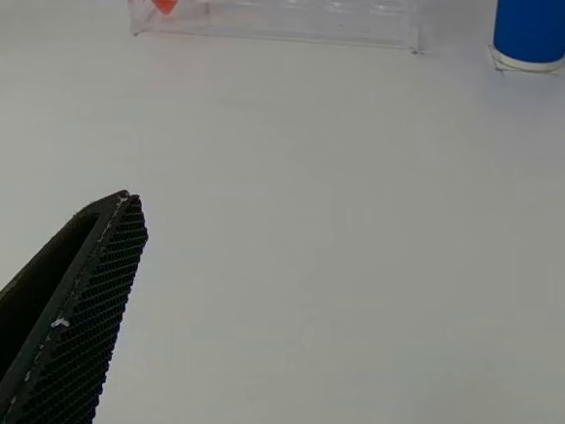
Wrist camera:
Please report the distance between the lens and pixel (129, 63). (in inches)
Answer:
about 19.3 inches
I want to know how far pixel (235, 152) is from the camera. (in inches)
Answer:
about 15.6 inches
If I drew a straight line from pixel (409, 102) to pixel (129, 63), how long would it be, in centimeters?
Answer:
about 21.2 centimeters
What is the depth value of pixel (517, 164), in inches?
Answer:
about 15.3 inches
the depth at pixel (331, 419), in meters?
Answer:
about 0.245 meters
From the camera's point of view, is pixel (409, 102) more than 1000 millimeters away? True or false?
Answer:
false
